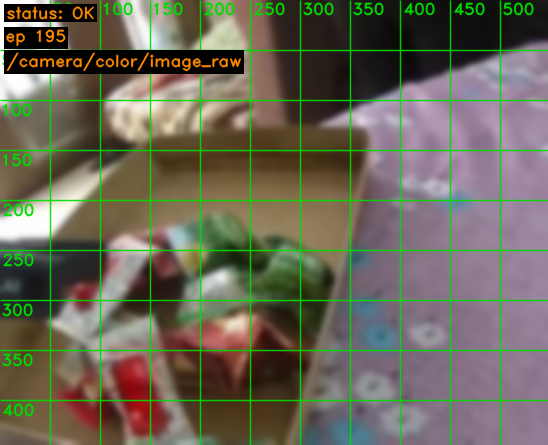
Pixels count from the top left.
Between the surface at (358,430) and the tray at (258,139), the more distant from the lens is the tray at (258,139).
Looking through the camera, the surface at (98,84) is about 303.8 cm away.
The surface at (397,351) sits 24.6 cm from the camera.
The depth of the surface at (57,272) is 14.6 cm.
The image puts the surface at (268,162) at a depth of 42.5 cm.
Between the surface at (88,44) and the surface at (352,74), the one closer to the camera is the surface at (352,74).
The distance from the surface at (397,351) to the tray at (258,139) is 23.2 cm.
